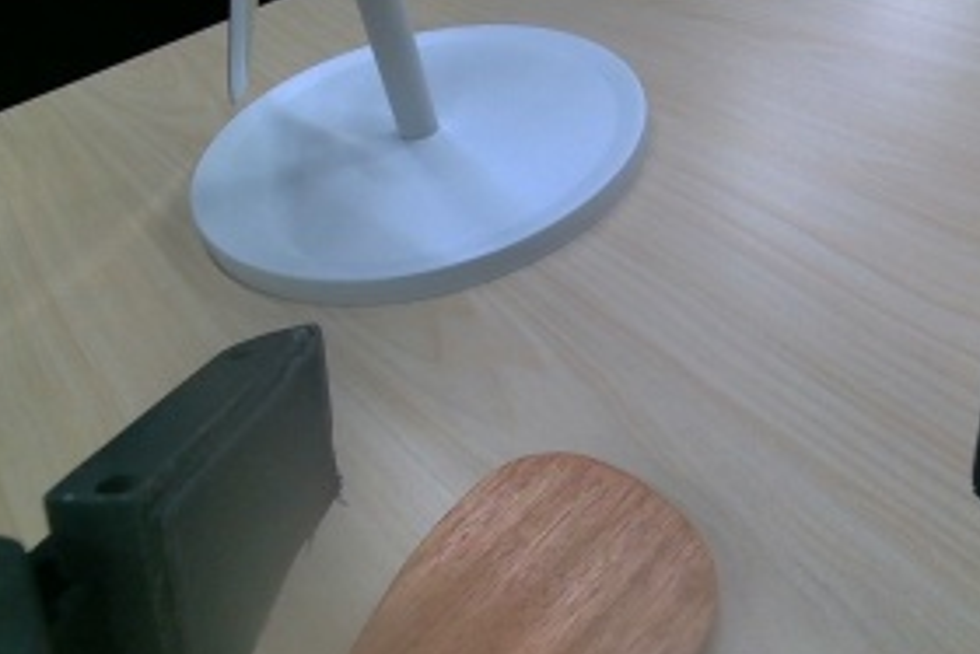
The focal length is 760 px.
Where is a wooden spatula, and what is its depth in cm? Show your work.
Location: (540, 624)
Edge pixels: (386, 592), (715, 592)
Span in the image = 715 - 386 = 329 px
Actual span ≈ 8.3 cm
Distance from the camera = focal length · actual span / span in the image = 760 · 8.3 / 329 = 19.2 cm
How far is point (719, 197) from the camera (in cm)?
30.8
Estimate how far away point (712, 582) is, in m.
0.19
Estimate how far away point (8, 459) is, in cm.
25.2
